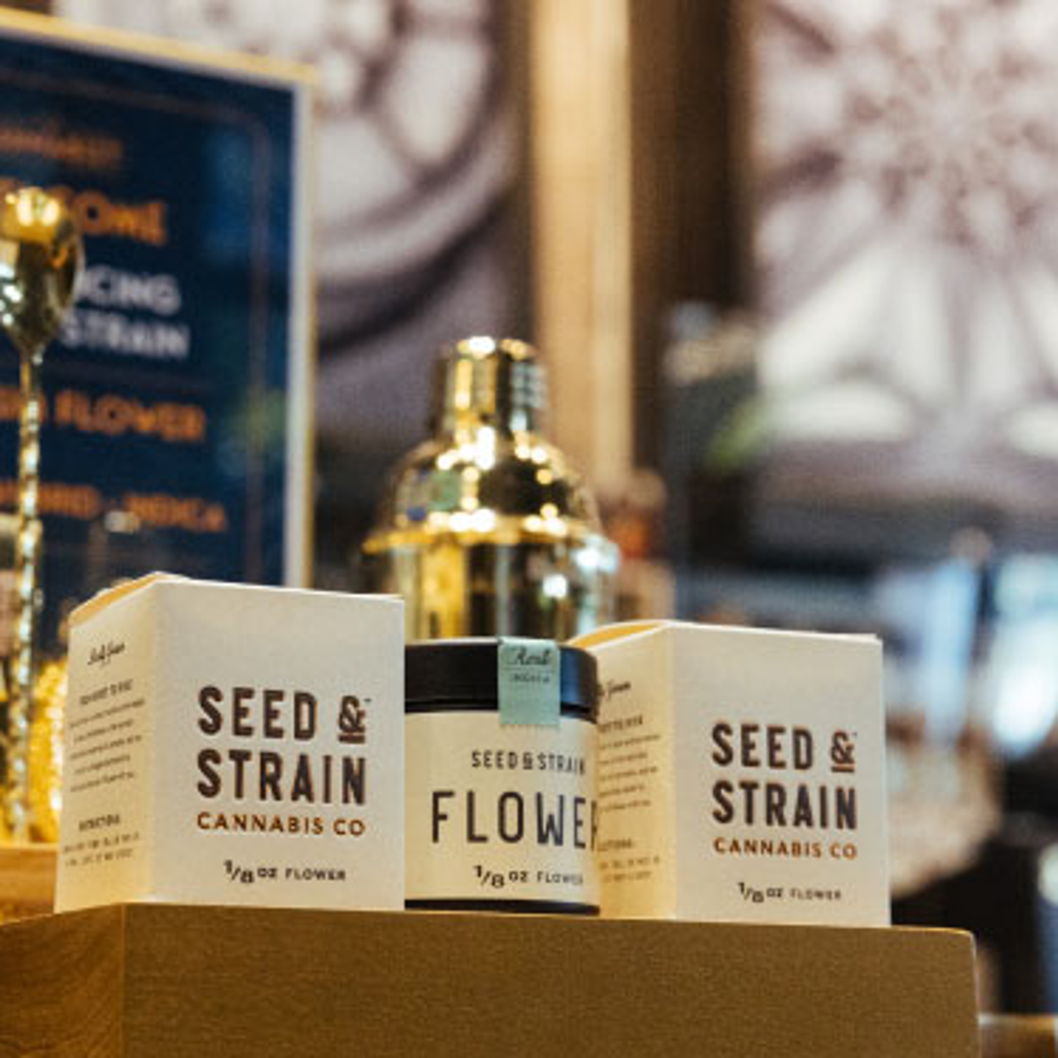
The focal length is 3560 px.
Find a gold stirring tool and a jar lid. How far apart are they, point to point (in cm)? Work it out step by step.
Gold stirring tool: at (26, 323), depth ≈ 114.9 cm
Jar lid: at (485, 671), depth ≈ 98.1 cm
Difference across the image ≈ 17.7 cm
Depth difference = 114.9 - 98.1 = 16.8 cm
Total distance = √(difference across the image² + depth difference²) = √(17.7² + 16.8²) = 24.4 cm
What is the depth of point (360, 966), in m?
0.937
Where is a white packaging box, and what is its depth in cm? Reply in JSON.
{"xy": [233, 748], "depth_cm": 95.0}
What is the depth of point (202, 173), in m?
1.417
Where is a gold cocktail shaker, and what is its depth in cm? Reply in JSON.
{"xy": [490, 513], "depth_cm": 114.9}
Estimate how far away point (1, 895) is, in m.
1.074
